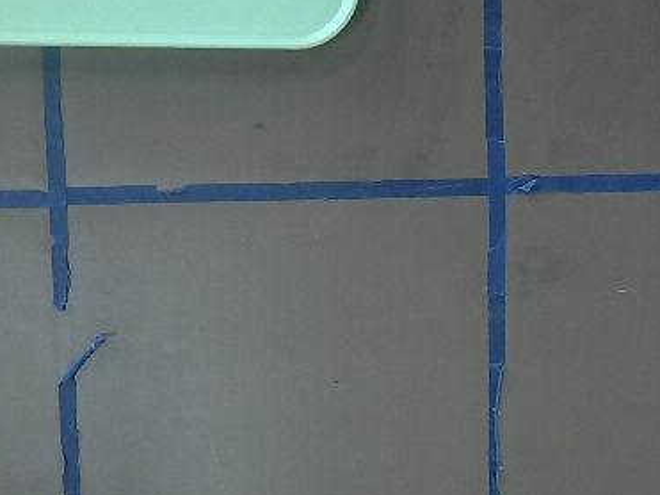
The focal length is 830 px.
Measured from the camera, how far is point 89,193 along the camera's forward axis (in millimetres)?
474

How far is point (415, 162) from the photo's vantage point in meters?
0.465

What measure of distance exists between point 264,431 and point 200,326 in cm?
7.0

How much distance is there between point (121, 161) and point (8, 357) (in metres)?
0.128

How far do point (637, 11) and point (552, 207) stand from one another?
12.0cm

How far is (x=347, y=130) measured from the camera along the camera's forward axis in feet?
1.528

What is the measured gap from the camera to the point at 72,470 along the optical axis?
0.484 meters

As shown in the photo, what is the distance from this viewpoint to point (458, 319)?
1.538ft

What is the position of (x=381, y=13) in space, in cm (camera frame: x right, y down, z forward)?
(2.9, -13.0, 46.1)

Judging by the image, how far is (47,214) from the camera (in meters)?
0.476

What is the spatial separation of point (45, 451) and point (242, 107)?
0.225m

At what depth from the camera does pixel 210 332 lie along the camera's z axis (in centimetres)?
47.6

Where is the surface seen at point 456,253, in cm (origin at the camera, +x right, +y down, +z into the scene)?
(7.2, 0.4, 46.7)

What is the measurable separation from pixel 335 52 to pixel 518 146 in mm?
115

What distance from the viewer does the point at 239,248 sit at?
0.473 metres

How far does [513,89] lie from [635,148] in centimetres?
7.8

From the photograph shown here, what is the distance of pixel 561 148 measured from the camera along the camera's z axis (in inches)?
18.12

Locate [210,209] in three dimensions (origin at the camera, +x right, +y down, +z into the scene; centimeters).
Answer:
(-6.6, -2.1, 47.2)
